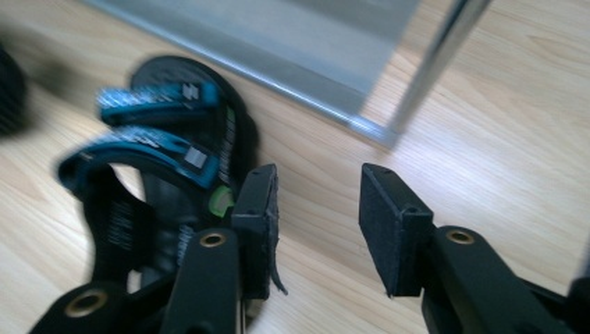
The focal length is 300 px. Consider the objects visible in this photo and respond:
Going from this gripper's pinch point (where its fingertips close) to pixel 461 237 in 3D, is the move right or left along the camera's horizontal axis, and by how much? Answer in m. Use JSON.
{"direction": "right", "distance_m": 0.029}

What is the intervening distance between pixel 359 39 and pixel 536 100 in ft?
0.438

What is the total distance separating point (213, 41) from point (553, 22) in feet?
0.867

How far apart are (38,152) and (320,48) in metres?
0.237

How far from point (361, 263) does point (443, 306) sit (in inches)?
5.25

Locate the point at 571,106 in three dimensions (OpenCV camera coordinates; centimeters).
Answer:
(19.3, -4.2, 20.9)

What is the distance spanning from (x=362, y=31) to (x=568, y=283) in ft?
0.708

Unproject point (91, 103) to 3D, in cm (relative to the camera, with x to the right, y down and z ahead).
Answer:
(-16.6, -5.2, 24.5)

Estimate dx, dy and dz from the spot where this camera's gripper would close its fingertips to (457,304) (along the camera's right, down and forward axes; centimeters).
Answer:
(2.1, 1.9, -5.7)

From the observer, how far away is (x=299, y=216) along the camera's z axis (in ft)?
0.670

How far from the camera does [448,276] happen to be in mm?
59

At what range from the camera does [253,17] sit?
0.252 metres

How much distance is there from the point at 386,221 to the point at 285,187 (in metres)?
0.135

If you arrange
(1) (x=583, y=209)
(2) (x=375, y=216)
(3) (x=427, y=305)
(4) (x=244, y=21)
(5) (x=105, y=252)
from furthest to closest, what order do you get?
(4) (x=244, y=21)
(1) (x=583, y=209)
(5) (x=105, y=252)
(2) (x=375, y=216)
(3) (x=427, y=305)

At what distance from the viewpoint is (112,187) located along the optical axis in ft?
0.510

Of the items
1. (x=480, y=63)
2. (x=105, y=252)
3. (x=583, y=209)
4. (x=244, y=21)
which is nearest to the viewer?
(x=105, y=252)

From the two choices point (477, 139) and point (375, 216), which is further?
point (477, 139)

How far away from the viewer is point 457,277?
0.184 ft

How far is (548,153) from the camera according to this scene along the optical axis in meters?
0.201

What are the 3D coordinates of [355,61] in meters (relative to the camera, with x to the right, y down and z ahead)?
(0.047, -0.080, 0.232)

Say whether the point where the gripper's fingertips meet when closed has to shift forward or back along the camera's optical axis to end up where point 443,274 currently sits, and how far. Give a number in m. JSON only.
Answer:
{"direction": "back", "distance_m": 0.051}

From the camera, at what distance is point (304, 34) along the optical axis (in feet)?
0.796

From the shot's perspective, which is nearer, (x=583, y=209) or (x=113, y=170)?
(x=113, y=170)

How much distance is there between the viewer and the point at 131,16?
26.4 cm

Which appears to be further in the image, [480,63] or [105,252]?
[480,63]

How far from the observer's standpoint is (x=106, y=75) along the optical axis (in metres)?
0.251

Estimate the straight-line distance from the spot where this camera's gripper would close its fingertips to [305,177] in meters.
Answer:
0.099
